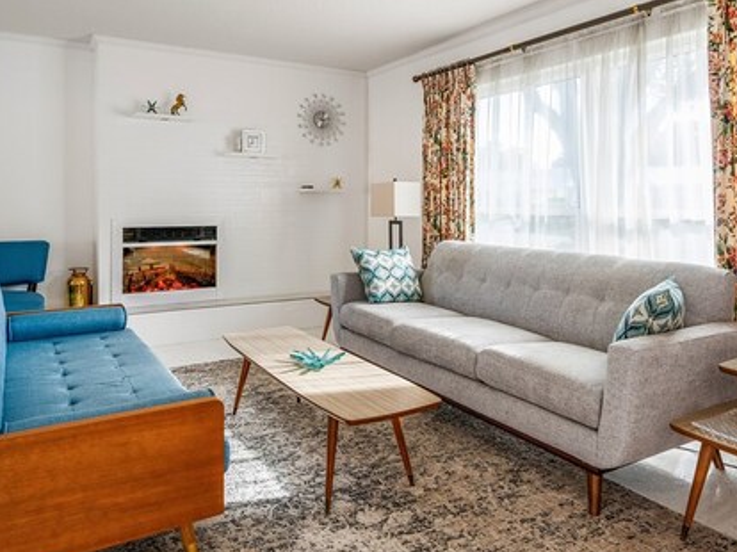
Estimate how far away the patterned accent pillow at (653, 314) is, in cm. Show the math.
Endpoints: (614, 333), (684, 320)
Physical size ~ 30.8 cm
Size in pixels = sqrt((684 - 614)**2 + (333 - 320)**2) = 71 px
Focal length ~ 590 px
Depth = focal length * physical size / size in pixels = 590 * 30.8 / 71 = 255.9 cm
